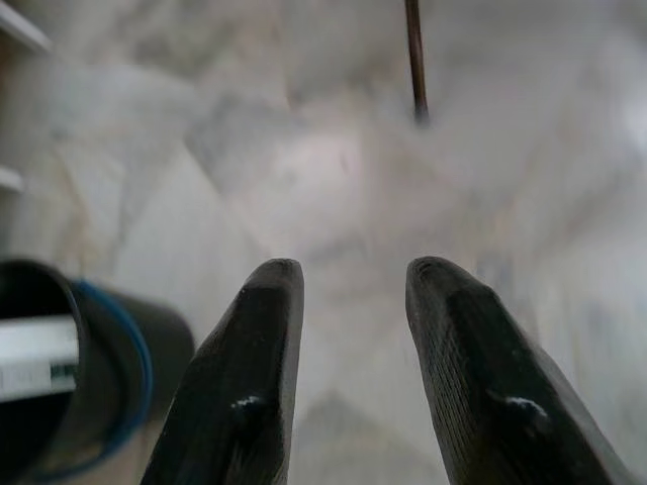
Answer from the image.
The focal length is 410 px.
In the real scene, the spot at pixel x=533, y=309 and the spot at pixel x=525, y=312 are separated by 1.2 centimeters, point to point.
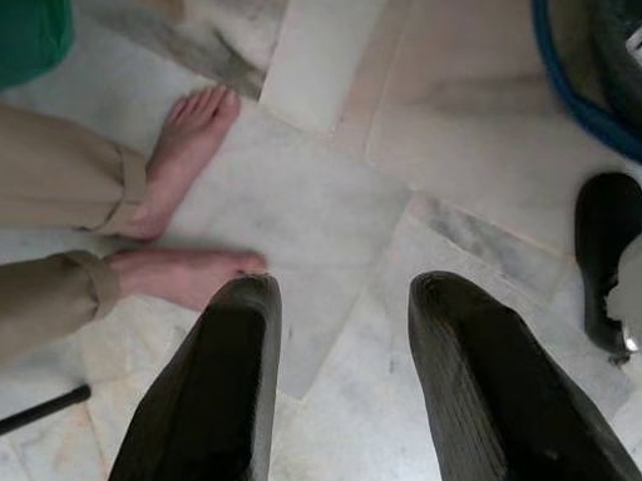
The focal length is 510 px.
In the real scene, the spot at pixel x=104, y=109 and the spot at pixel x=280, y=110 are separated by 27.9 centimeters, point to point.
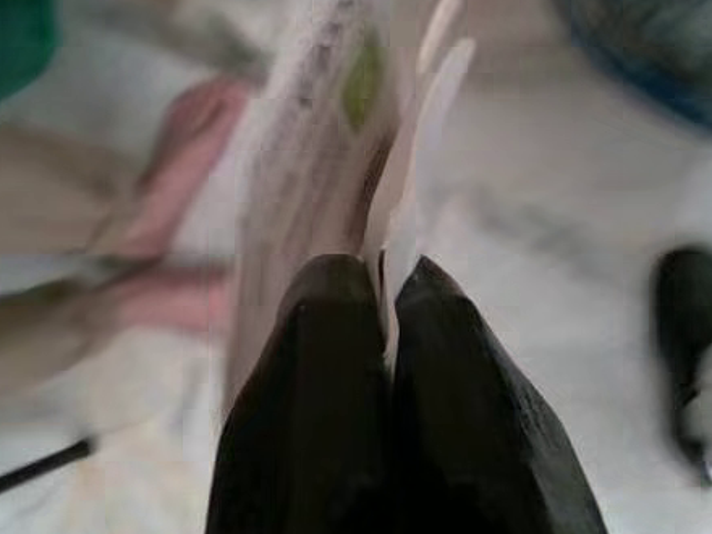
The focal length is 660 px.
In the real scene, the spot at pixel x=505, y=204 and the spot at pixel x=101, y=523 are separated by 67.7 centimeters, point to point.
